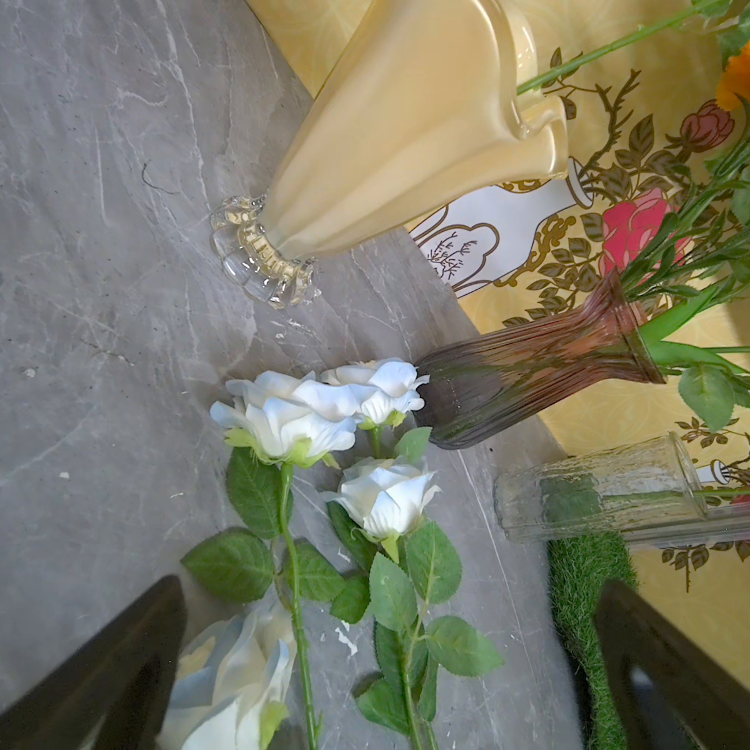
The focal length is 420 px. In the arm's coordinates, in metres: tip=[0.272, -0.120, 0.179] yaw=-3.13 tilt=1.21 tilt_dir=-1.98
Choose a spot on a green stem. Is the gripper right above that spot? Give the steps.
Green stem: pixel (287, 467)
Where the gripper would land: (107, 623)
Error right in the picture ≈ 0.072 m
Error up in the picture ≈ 0.083 m
Picture right, in the arm's axes = (cos(yaw), sin(yaw)) = (cos(-3.13), sin(-3.13)) = (-1.000, -0.012)
Picture up, in the arm's axes = (-sin(yaw), cos(yaw)) = (0.012, -1.000)
Move = error right * picture right + error up * picture up = 0.072 * (-1.000, -0.012) + 0.083 * (0.012, -1.000) = (-0.071, -0.084) m
New position = tip + move = (0.272, -0.120) + (-0.071, -0.084) = (0.201, -0.204) m
Distance to move = sqrt((-0.071)^2 + (-0.084)^2) = 0.110 m
Lined up (within 0.02 m)? 0.110 >= 0.02, so no
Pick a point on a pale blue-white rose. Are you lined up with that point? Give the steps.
Pale blue-white rose: pixel (290, 417)
Where the gripper would land: (107, 623)
Error right in the picture ≈ 0.050 m
Error up in the picture ≈ 0.098 m
Picture right, in the arm's axes = (cos(yaw), sin(yaw)) = (cos(-3.13), sin(-3.13)) = (-1.000, -0.012)
Picture up, in the arm's axes = (-sin(yaw), cos(yaw)) = (0.012, -1.000)
Move = error right * picture right + error up * picture up = 0.050 * (-1.000, -0.012) + 0.098 * (0.012, -1.000) = (-0.049, -0.099) m
New position = tip + move = (0.272, -0.120) + (-0.049, -0.099) = (0.223, -0.219) m
Distance to move = sqrt((-0.049)^2 + (-0.099)^2) = 0.110 m
Lined up (within 0.02 m)? 0.110 >= 0.02, so no
